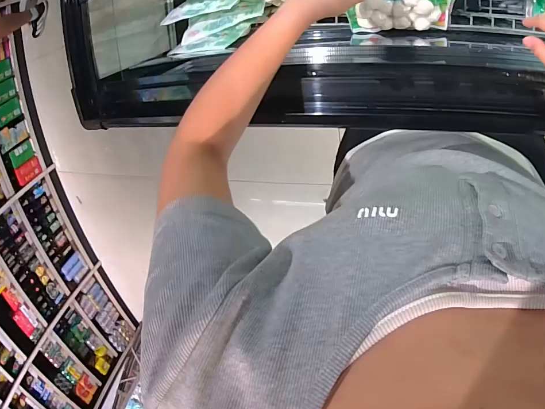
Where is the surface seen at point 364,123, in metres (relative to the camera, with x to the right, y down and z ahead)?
(0.131, -0.118, 0.488)

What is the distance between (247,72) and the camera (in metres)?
0.34

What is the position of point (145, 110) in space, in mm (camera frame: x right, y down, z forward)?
(-648, -424, 1610)

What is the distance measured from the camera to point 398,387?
0.14 metres

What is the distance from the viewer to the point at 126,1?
29.42 inches

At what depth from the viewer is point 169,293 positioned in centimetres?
21.2

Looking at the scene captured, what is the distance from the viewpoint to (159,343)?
0.19 m

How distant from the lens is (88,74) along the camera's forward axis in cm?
54.8

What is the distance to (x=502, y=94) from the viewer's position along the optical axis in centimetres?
31.6

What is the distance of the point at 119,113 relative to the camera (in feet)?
4.82

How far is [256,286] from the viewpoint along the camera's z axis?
20.0cm

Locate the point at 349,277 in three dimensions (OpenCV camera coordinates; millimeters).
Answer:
(40, 40, 185)
